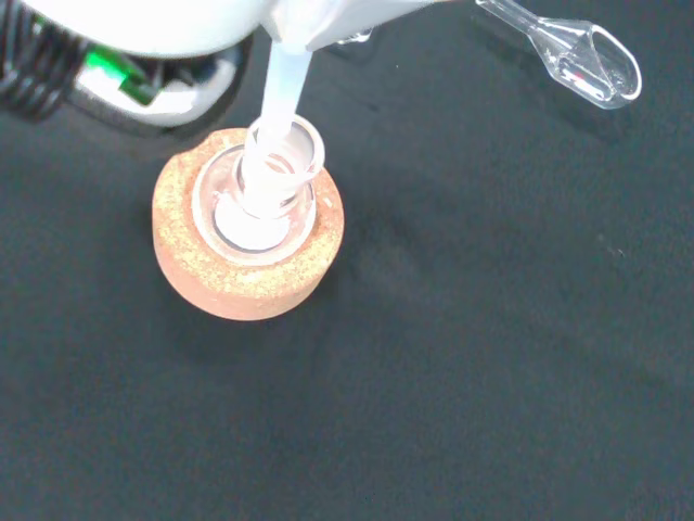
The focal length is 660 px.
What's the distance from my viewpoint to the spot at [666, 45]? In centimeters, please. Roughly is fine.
43 centimeters
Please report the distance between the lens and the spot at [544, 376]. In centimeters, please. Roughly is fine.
32 centimeters
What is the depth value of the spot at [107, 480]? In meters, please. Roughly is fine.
0.25 meters
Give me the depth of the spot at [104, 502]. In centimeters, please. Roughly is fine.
25 centimeters
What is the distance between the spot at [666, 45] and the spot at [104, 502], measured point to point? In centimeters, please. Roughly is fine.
42 centimeters
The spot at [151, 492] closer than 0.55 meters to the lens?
yes
